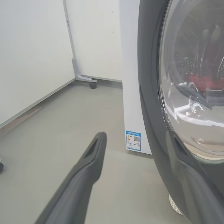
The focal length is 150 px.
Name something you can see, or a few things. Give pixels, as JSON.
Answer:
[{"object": "blue label", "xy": [133, 140]}]

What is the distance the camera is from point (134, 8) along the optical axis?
39.8 centimetres

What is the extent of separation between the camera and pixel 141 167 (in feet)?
1.88

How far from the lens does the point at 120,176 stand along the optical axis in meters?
0.54

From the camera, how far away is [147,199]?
48.1cm

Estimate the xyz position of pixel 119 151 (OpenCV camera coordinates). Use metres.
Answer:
(0.032, 0.166, 0.632)

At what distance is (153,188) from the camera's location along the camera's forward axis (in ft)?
1.67

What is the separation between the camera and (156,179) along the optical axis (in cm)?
53.3

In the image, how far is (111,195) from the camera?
48.7cm

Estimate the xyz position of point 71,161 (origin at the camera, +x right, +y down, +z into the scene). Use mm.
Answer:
(-148, 183, 577)

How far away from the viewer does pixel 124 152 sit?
626mm
